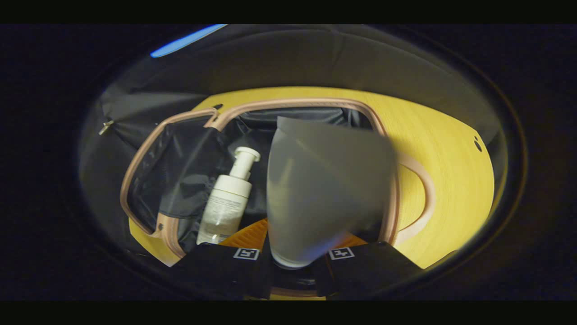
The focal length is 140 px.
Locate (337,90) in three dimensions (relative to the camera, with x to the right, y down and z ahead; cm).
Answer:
(13.7, -26.4, 29.2)

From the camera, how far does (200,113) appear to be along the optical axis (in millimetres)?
259

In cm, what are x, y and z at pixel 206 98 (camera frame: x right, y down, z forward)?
(-37.6, -38.8, 42.6)

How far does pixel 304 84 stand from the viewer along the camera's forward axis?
32.1 cm

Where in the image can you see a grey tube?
(325, 189)

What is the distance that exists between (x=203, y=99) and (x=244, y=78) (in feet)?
0.842

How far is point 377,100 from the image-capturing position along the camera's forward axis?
0.824ft

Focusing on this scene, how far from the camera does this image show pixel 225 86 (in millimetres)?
381

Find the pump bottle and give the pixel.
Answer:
[228, 198]

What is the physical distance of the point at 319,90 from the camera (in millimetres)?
301

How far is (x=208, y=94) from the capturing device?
40.6cm

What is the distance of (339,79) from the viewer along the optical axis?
0.256m

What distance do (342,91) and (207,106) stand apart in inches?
19.25

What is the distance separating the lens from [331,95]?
28.1 cm

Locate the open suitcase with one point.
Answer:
(397, 189)
